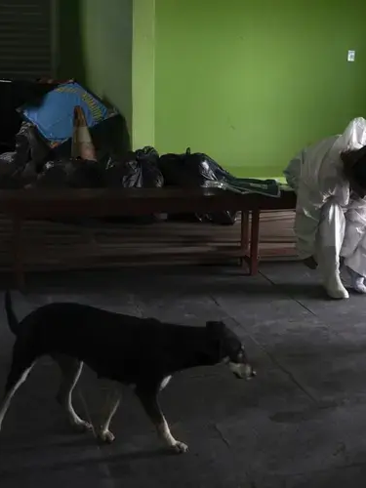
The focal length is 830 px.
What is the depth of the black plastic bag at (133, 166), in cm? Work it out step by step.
Edges: (104, 175), (163, 176)
True size ≈ 40.1 cm
Size in pixels = √((163 - 104)² + (176 - 175)²) = 59 px
Distance = focal length · true size / size in pixels = 830 · 40.1 / 59 = 564.1 cm
